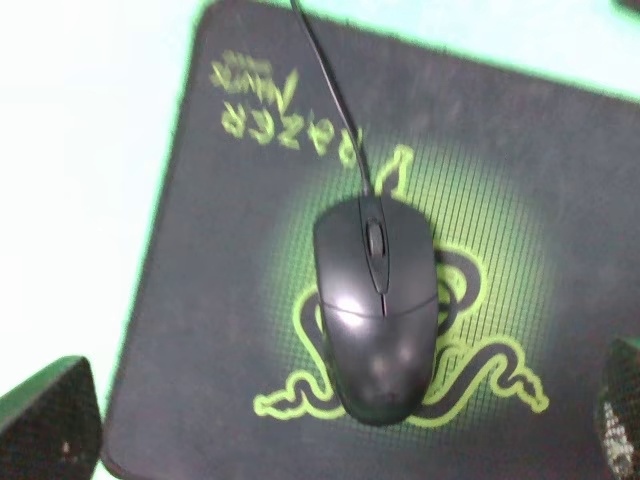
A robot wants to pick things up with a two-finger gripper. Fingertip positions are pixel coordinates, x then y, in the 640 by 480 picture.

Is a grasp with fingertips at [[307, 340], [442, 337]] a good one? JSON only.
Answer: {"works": true}

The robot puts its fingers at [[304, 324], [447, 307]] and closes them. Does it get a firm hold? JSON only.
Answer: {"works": true}

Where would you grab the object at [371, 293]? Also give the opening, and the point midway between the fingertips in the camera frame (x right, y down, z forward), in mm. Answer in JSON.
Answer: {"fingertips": [[297, 318], [453, 300]], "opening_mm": 80, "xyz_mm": [26, 33, 306]}

